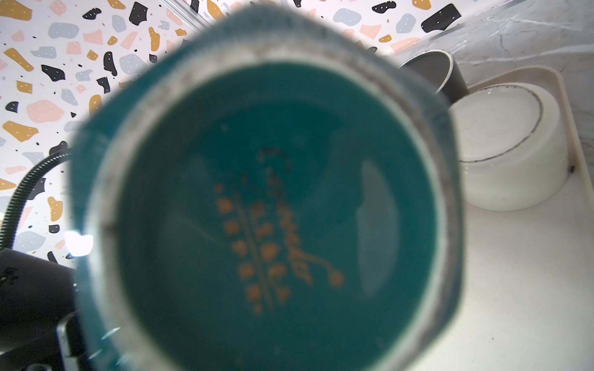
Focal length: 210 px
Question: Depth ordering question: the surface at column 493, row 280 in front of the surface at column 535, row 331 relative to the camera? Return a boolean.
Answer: false

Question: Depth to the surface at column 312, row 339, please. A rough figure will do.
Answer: approx. 7 centimeters

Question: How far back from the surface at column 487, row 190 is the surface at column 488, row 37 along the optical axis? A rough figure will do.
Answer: approx. 11 centimeters

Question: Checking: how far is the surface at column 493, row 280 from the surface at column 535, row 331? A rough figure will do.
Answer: approx. 4 centimeters

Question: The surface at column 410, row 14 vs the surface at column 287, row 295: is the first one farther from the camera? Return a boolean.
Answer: true

